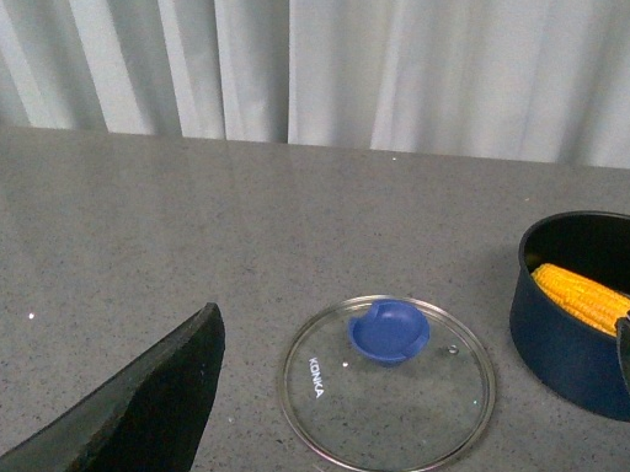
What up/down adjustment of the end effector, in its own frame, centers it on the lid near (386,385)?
down by 23.2 cm
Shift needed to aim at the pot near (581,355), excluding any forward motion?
right by 13.9 cm; down by 18.4 cm
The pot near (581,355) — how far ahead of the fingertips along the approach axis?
17.2 cm
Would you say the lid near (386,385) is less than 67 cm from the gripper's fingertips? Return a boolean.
true
